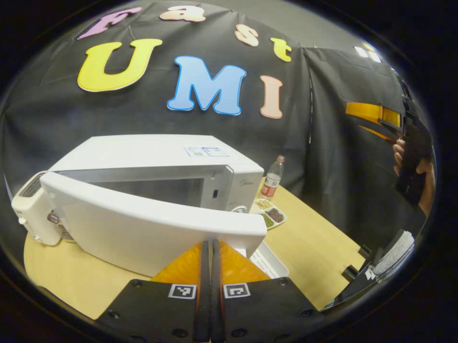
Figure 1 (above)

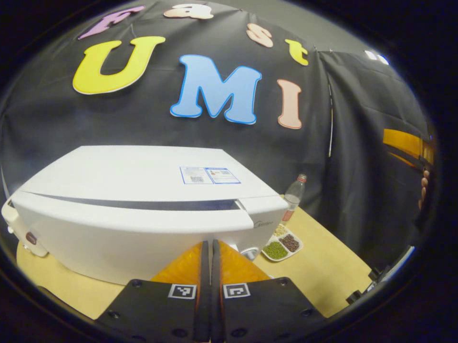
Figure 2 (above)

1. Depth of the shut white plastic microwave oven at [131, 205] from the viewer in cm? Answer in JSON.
{"value_cm": 13.9}
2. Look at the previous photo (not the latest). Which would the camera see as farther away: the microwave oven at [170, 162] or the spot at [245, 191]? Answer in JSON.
{"value": "spot at [245, 191]"}
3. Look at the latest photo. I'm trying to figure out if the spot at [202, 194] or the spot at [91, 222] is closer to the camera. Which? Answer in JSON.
{"value": "spot at [91, 222]"}
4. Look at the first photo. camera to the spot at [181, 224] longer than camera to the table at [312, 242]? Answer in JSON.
{"value": false}
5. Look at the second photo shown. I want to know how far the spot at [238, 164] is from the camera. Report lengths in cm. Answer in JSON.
{"value_cm": 32.8}
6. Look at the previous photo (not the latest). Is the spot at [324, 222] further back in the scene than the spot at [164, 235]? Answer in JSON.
{"value": true}
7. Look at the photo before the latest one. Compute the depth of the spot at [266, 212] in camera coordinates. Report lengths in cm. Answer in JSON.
{"value_cm": 59.6}
